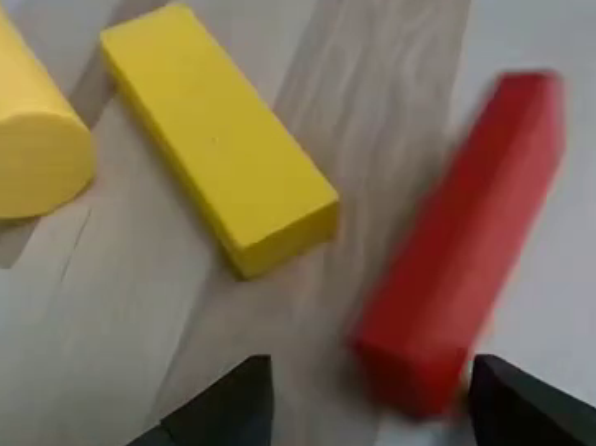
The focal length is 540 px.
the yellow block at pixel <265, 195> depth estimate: 0.114 metres.
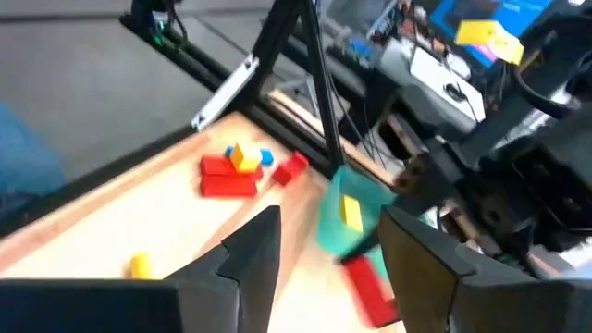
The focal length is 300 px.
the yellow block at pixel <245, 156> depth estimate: 0.412 metres.
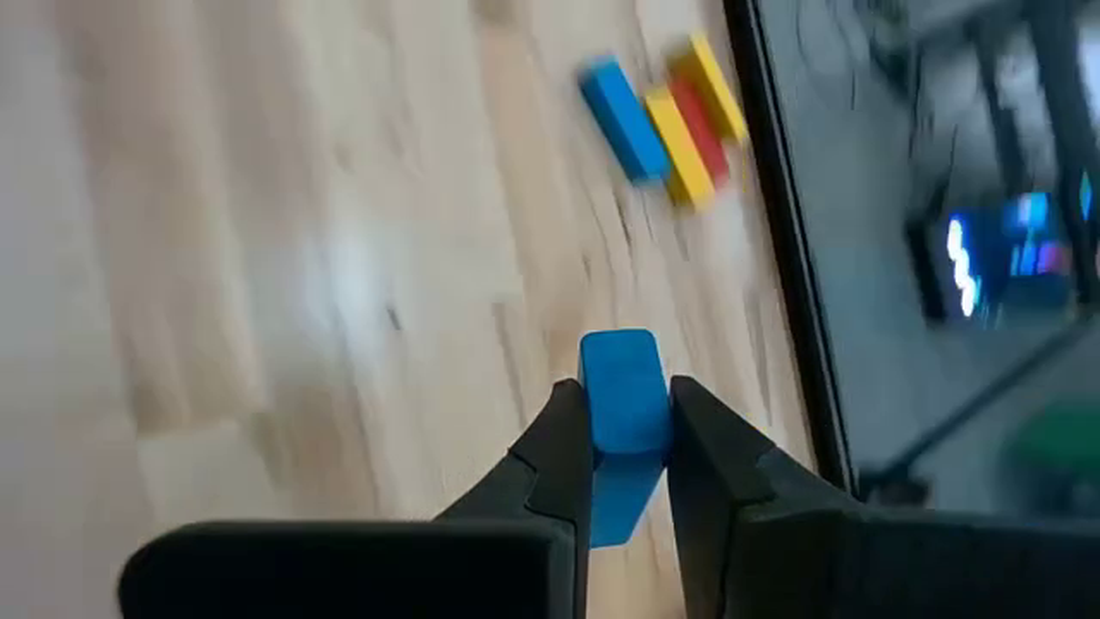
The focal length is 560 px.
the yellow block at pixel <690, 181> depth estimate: 0.370 metres.
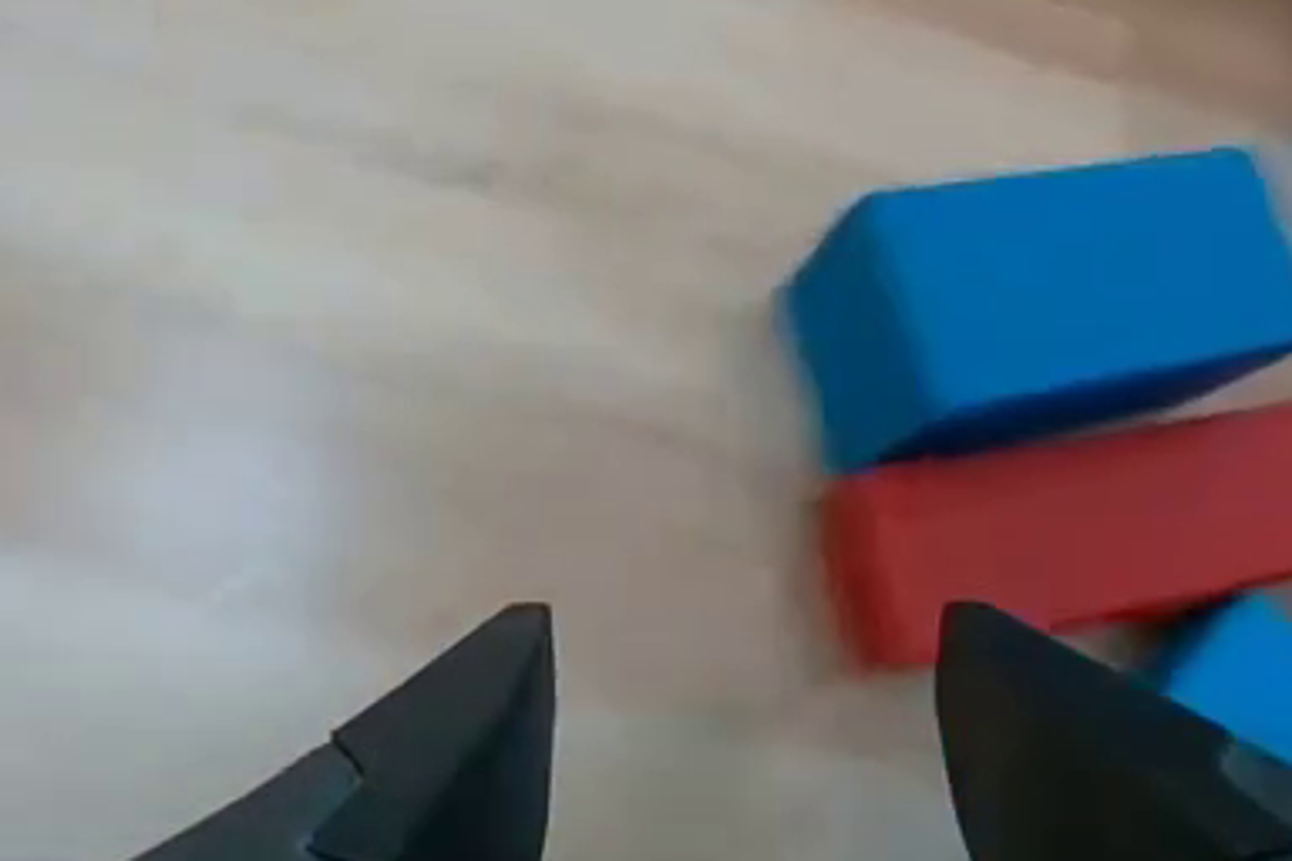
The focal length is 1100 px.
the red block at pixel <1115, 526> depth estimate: 0.141 metres.
